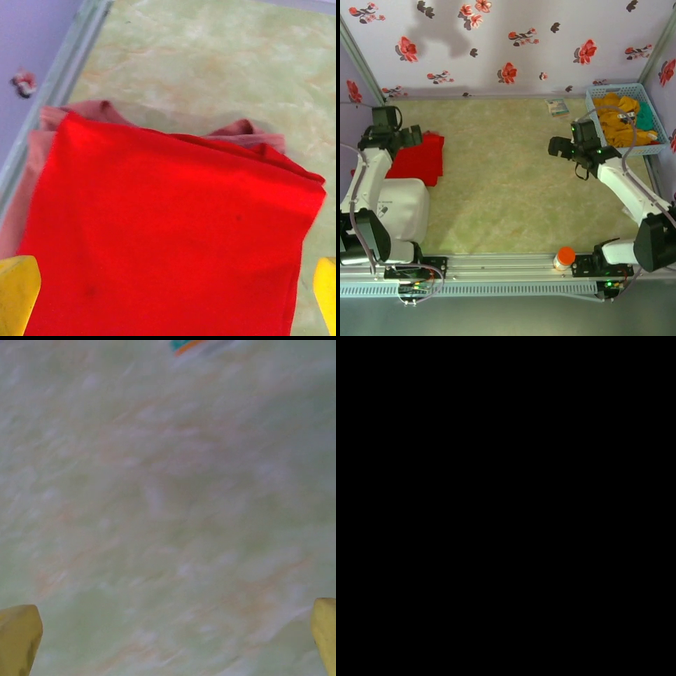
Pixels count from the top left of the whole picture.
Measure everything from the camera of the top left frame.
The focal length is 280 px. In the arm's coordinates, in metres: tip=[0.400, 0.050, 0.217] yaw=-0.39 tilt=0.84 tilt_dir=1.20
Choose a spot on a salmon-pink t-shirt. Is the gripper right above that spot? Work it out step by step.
Salmon-pink t-shirt: pixel (90, 111)
Spot straight below the gripper: (179, 258)
Error right in the picture ≈ -0.104 m
Error up in the picture ≈ 0.161 m
Picture right, in the arm's axes = (cos(yaw), sin(yaw)) = (cos(-0.39), sin(-0.39)) = (0.925, -0.380)
Picture up, in the arm's axes = (-sin(yaw), cos(yaw)) = (0.380, 0.925)
Move = error right * picture right + error up * picture up = -0.104 * (0.925, -0.380) + 0.161 * (0.380, 0.925) = (-0.035, 0.188) m
New position = tip + move = (0.400, 0.050) + (-0.035, 0.188) = (0.365, 0.238) m
Length of the move = sqrt((-0.035)^2 + 0.188^2) = 0.191 m
Lined up (within 0.02 m)? 0.191 >= 0.02, so no
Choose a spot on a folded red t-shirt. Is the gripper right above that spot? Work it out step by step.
Folded red t-shirt: pixel (165, 237)
Spot straight below the gripper: (179, 258)
Error right in the picture ≈ -0.011 m
Error up in the picture ≈ 0.017 m
Picture right, in the arm's axes = (cos(yaw), sin(yaw)) = (cos(-0.39), sin(-0.39)) = (0.925, -0.380)
Picture up, in the arm's axes = (-sin(yaw), cos(yaw)) = (0.380, 0.925)
Move = error right * picture right + error up * picture up = -0.011 * (0.925, -0.380) + 0.017 * (0.380, 0.925) = (-0.004, 0.020) m
New position = tip + move = (0.400, 0.050) + (-0.004, 0.020) = (0.396, 0.070) m
Length of the move = sqrt((-0.004)^2 + 0.020^2) = 0.02040 m
Lined up (within 0.02 m)? 0.02040 >= 0.02, so no
